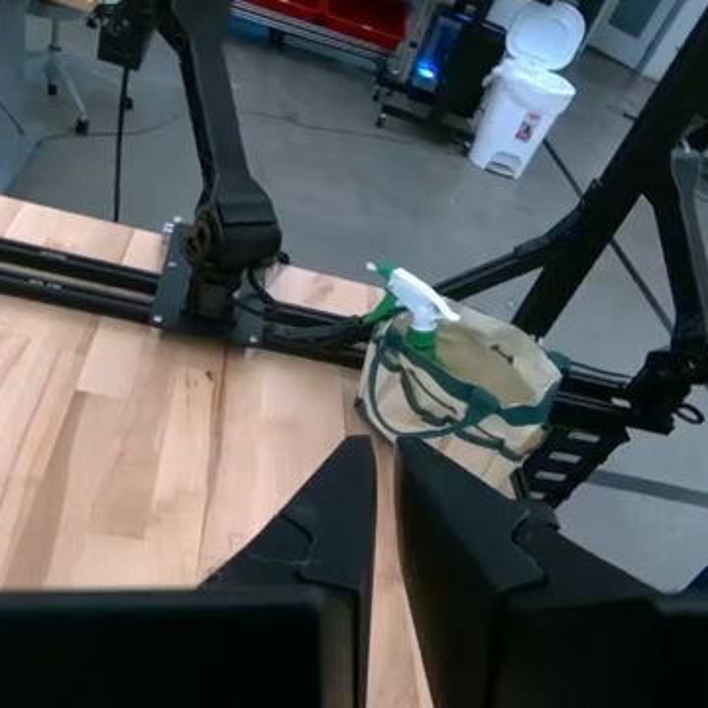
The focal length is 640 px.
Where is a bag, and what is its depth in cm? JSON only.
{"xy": [469, 402], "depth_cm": 57.4}
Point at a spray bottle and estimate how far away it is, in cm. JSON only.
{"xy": [412, 295], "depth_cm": 62.9}
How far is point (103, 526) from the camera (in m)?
0.522
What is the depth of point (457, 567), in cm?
6.9
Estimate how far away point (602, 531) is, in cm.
192.7
